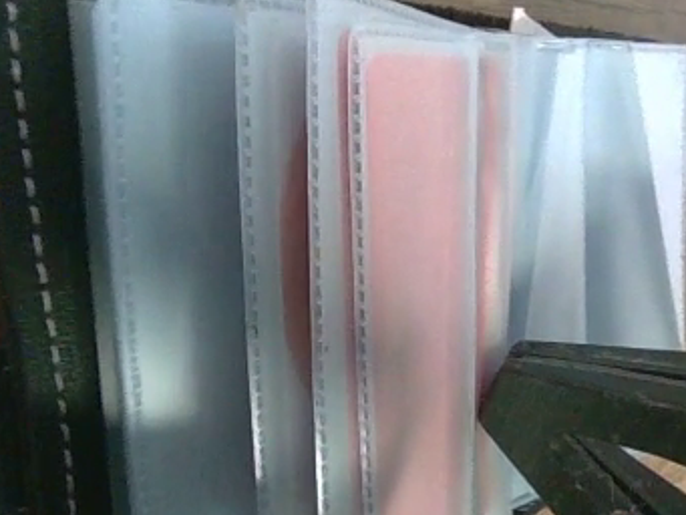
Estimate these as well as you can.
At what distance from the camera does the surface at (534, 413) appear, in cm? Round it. 13 cm
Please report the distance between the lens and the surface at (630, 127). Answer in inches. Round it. 6 in
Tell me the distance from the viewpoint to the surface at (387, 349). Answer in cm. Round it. 11 cm
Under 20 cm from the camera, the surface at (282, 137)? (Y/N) Y
